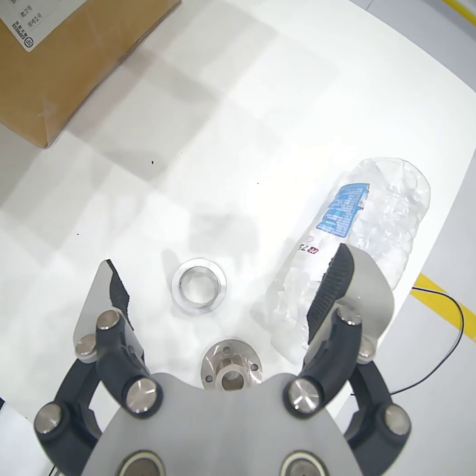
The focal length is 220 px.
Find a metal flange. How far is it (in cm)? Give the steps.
Position in the image: (231, 365)
Edge pixels: (201, 365), (261, 365)
Apparent span = 261 - 201 = 60 px
Physical span ≈ 5.2 cm
Depth = focal length · physical span / apparent span = 220 · 5.2 / 60 = 19.1 cm
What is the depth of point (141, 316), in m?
0.199
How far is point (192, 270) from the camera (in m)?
0.205
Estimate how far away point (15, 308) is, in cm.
19.6
